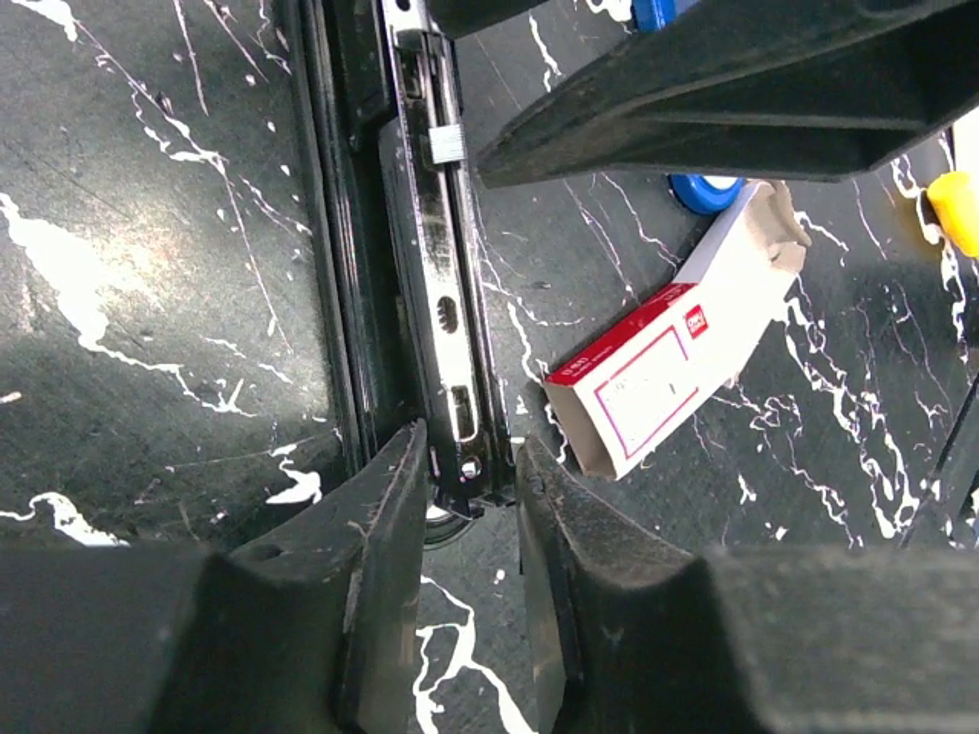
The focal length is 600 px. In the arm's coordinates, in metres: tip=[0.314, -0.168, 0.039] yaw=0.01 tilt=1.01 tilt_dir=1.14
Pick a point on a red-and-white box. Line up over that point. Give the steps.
Red-and-white box: pixel (650, 370)
Where the gripper would land: (470, 446)
Gap right in the image ≈ 0.073 m
Gap up in the image ≈ 0.019 m
Image right, in the arm's axes = (cos(yaw), sin(yaw)) = (cos(0.01), sin(0.01)) = (1.000, 0.010)
Image up, in the arm's axes = (-sin(yaw), cos(yaw)) = (-0.010, 1.000)
Move = gap right × image right + gap up × image up = 0.073 × (1.000, 0.010) + 0.019 × (-0.010, 1.000) = (0.073, 0.020) m
New position = tip + move = (0.314, -0.168) + (0.073, 0.020) = (0.387, -0.148) m
Distance to move = √(0.073² + 0.020²) = 0.076 m
Already lined up (within 0.02 m)? 0.076 ≥ 0.02, so no
